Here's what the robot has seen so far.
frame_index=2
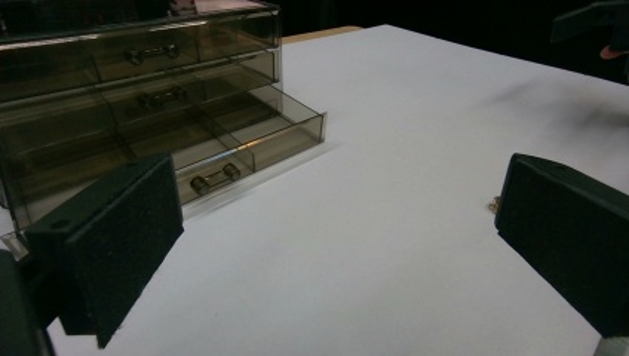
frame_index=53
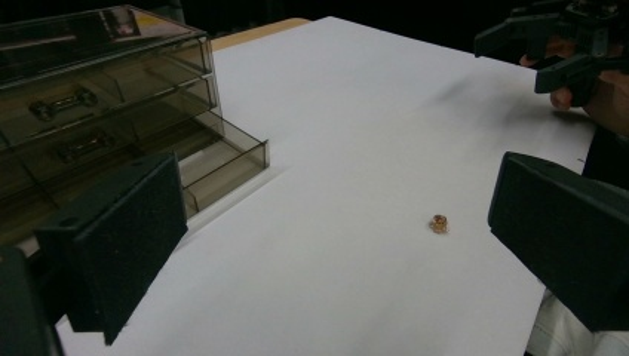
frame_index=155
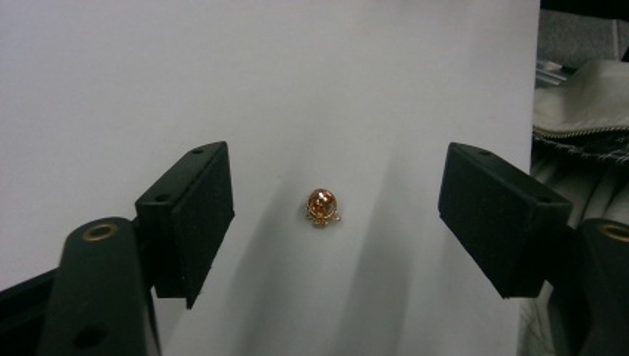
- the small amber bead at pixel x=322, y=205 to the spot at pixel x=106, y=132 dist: 0.098 m
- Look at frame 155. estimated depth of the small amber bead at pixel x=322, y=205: 0.124 m
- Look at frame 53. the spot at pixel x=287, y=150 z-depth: 0.324 m
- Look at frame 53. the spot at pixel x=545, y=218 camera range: 0.074 m
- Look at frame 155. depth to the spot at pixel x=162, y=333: 0.105 m
